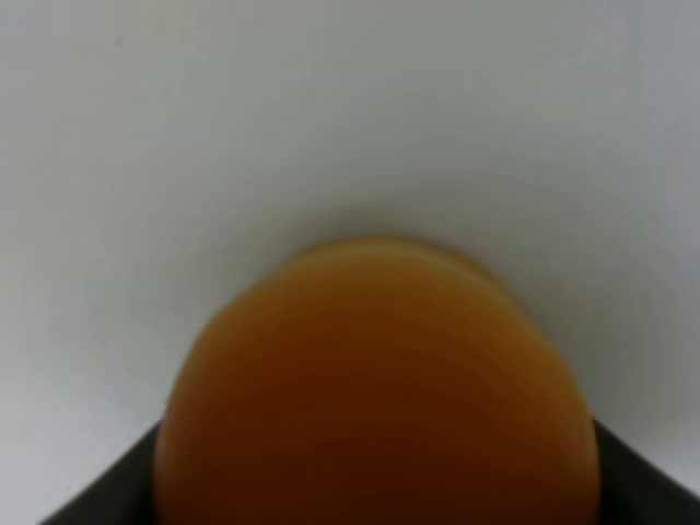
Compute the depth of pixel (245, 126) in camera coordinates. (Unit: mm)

113 millimeters

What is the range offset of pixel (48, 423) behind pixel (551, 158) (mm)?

23 millimeters

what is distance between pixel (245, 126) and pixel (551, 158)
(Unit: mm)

52 millimeters

